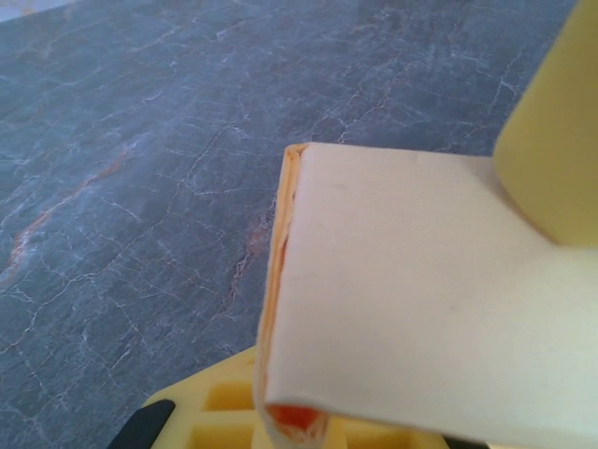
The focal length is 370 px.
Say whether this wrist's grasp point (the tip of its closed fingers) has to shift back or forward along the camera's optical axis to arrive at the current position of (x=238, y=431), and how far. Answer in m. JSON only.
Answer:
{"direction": "back", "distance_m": 0.035}

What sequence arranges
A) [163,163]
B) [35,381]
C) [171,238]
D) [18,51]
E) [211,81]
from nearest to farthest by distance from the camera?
[35,381]
[171,238]
[163,163]
[211,81]
[18,51]

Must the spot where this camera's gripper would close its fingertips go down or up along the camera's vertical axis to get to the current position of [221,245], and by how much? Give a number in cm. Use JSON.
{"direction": "up", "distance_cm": 2.5}

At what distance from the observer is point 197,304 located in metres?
0.152

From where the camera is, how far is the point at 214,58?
0.275 metres

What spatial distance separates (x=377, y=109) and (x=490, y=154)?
0.231 feet

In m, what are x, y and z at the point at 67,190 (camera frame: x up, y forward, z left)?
(0.019, 0.196, 0.122)

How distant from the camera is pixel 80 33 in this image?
1.014ft

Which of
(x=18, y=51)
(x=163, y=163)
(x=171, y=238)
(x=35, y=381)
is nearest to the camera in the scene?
(x=35, y=381)

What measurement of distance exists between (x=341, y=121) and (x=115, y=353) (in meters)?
0.170

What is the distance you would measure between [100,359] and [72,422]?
0.022 meters

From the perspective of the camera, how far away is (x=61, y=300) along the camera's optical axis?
0.155 metres

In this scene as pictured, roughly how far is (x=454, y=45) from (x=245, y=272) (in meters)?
0.239

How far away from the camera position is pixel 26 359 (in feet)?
0.461

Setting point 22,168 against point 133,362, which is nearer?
point 133,362

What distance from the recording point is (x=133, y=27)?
12.27 inches

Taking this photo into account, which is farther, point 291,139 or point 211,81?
point 211,81

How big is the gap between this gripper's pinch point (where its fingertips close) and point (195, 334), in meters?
0.065

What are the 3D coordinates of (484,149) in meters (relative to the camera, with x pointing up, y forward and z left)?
(0.042, 0.204, -0.106)

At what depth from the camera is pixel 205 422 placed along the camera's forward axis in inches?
2.29

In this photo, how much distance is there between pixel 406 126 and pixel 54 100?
0.234 metres

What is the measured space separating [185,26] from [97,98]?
110 millimetres

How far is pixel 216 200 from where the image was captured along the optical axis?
0.614 ft

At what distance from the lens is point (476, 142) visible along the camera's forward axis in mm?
207

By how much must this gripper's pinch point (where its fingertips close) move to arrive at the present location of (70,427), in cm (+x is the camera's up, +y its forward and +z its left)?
(-3.5, 3.2, 7.8)

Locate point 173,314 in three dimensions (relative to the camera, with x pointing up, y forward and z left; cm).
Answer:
(-3.7, 15.0, 5.0)

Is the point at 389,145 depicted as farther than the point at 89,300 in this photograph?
Yes
